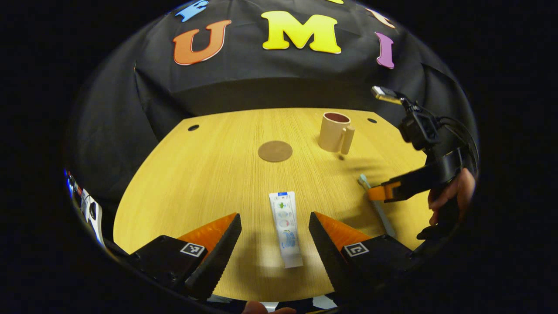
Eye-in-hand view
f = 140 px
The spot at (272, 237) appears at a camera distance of 7 in.
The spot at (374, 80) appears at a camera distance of 18 in.
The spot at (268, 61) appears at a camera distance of 17 in.
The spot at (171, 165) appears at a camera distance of 12 in.
